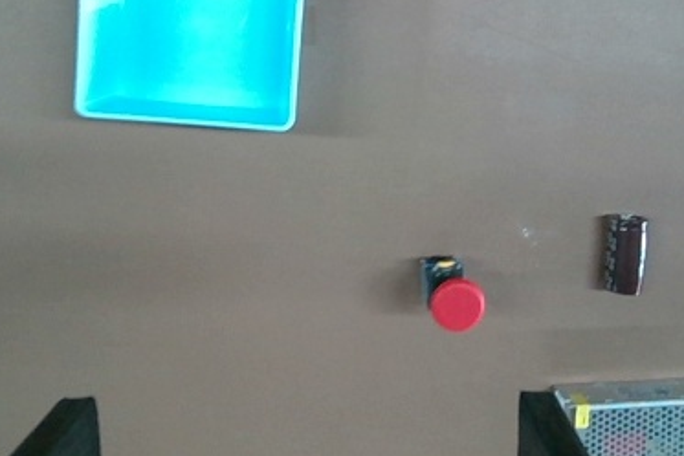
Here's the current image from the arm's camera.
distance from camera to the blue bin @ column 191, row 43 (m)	0.538
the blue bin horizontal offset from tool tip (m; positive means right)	-0.116
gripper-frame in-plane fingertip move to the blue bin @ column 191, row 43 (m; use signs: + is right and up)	-0.116, 0.105
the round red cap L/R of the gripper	right
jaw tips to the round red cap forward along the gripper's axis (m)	0.334
